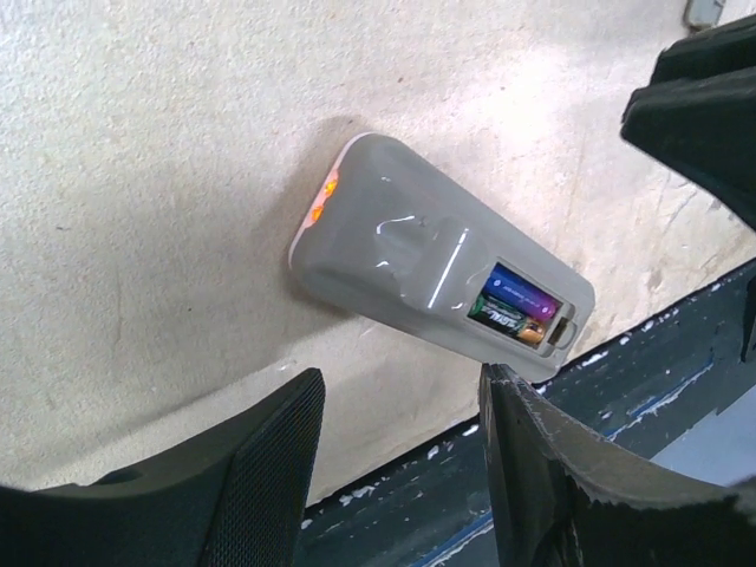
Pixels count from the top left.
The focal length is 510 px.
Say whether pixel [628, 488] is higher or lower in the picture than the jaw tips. Lower.
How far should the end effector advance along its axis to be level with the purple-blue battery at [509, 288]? 3.8 centimeters.
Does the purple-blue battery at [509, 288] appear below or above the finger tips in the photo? Above.
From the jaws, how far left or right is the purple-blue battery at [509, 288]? Right by 3.4 centimeters.
